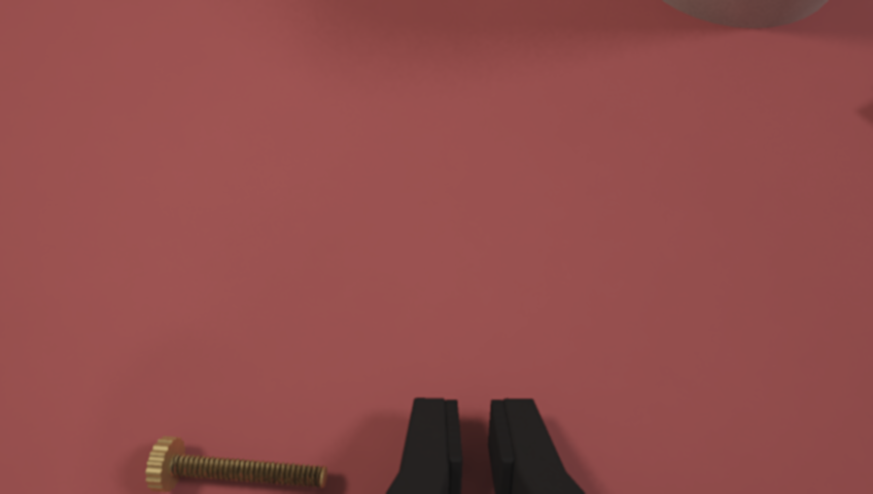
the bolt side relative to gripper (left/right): left
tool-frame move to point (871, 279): right by 9 cm, up by 2 cm, forward by 3 cm
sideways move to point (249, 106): left by 5 cm
